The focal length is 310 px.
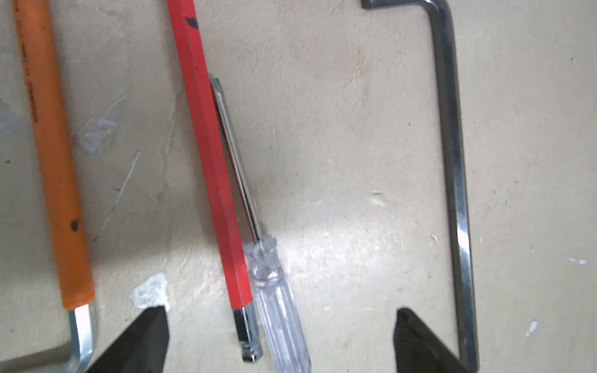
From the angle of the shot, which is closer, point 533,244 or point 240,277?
point 240,277

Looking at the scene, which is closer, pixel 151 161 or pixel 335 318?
pixel 151 161

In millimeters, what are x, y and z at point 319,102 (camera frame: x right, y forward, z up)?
(9, 147, 38)

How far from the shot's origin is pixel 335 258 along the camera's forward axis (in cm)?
16.5

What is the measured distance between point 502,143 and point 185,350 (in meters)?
0.195

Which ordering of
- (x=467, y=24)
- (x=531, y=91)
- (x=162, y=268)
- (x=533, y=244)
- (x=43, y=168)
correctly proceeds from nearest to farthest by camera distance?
(x=43, y=168)
(x=162, y=268)
(x=467, y=24)
(x=531, y=91)
(x=533, y=244)

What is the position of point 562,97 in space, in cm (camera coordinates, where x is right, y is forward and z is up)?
(15.5, 19.0, 5.0)

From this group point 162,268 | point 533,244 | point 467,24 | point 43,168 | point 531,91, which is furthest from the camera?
point 533,244

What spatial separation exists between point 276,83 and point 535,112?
0.155m

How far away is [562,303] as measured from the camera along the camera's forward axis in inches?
8.64

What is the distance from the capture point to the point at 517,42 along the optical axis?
0.572ft

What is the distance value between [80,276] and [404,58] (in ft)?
0.564

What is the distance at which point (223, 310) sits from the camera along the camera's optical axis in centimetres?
15.3

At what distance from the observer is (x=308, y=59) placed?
0.142 metres

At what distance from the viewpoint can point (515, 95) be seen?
180 mm

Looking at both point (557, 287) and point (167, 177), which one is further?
point (557, 287)

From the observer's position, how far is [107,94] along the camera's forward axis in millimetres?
120

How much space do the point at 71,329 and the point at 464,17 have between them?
0.746 ft

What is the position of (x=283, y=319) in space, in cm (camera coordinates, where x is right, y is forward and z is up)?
(-0.8, 14.8, -5.5)

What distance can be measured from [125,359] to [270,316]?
0.261ft

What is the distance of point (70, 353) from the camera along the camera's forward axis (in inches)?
5.34

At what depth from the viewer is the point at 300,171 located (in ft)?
0.495

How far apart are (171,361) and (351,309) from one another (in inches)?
3.55
